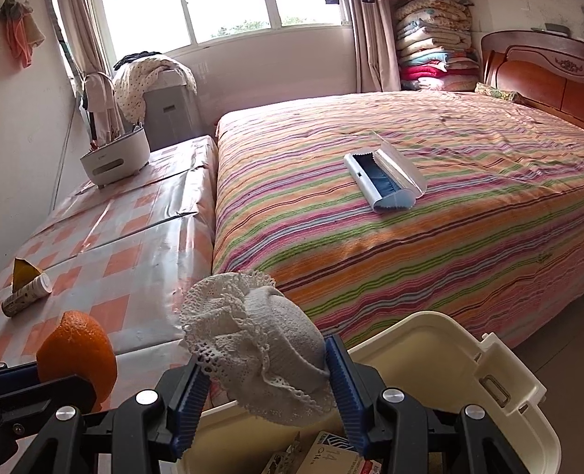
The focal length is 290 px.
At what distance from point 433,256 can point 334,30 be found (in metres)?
2.854

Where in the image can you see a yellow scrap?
[23,273]

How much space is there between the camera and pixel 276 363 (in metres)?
0.088

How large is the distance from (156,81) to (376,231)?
2.061 meters

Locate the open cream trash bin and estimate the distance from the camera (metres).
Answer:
(432,340), 0.188 metres

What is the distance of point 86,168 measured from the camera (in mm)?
671

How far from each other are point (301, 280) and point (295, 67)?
2692 millimetres

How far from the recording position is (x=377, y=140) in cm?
54.6

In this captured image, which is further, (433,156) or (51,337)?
(433,156)

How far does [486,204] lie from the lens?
1.039 ft

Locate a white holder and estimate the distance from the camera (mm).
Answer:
[114,159], 672 mm

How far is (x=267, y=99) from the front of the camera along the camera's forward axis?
248.3 cm

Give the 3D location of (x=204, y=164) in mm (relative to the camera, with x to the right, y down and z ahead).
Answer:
(-204, -178, 646)

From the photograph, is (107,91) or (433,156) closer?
(433,156)

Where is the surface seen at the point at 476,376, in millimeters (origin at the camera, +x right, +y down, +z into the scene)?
(138, 96, 159)

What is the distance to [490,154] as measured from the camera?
0.462m

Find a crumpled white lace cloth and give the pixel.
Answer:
[256,344]

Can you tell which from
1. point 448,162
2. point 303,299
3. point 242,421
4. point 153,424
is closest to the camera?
point 153,424

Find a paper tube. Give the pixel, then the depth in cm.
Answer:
(25, 298), 27.5 cm

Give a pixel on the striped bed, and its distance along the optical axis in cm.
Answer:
[432,214], 30.7 cm

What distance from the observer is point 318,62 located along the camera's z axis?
2393mm

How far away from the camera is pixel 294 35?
222.7cm

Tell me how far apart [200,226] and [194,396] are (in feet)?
1.123
